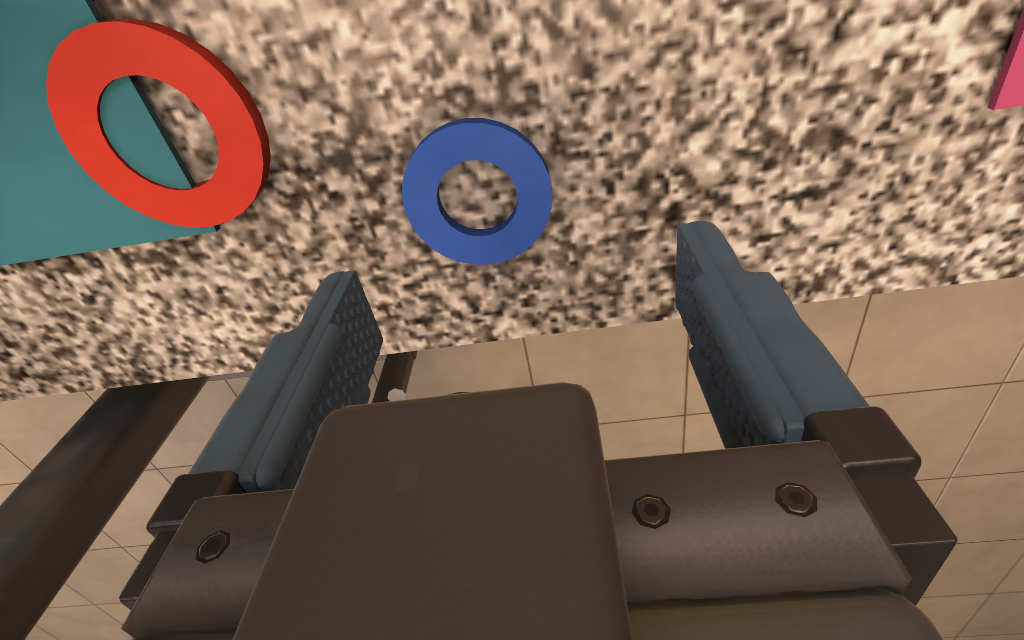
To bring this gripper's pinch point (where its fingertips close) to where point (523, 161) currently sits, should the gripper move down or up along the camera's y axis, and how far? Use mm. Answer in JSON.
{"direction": "up", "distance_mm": 64}

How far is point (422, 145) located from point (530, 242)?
7.1 cm

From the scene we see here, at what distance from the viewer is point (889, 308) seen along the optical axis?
4.082ft

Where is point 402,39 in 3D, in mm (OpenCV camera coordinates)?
(-47, -119, 217)

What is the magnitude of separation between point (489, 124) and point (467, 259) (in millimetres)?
71

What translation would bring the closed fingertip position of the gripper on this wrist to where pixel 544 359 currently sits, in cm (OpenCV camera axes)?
(8.4, 11.5, 120.1)

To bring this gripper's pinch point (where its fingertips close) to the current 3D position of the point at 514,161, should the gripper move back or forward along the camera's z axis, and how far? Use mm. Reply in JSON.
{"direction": "forward", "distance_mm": 82}

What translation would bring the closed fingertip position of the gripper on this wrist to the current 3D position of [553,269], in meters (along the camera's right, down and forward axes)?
(0.021, -0.018, 0.127)

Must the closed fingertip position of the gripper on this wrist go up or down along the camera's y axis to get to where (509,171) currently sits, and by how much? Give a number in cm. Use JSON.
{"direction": "up", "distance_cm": 6.0}

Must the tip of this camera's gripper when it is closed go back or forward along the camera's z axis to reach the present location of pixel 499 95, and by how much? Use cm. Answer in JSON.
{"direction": "forward", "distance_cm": 7.2}

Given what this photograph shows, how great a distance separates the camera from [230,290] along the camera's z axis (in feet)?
0.972

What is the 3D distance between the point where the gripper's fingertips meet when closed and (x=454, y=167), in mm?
117

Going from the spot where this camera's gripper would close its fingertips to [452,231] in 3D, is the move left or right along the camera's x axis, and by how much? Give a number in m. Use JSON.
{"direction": "left", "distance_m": 0.032}

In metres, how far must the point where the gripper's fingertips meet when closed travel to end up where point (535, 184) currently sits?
0.105

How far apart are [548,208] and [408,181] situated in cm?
6.9

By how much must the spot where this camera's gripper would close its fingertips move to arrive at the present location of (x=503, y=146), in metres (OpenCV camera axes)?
(-0.006, -0.070, 0.078)

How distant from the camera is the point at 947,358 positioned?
52.62 inches

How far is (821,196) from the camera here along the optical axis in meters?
0.257

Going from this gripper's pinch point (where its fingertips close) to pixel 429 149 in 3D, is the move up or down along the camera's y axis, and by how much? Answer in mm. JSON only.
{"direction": "up", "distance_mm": 69}

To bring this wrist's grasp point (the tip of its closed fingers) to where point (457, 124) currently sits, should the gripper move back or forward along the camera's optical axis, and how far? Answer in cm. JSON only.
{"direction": "forward", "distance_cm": 7.3}
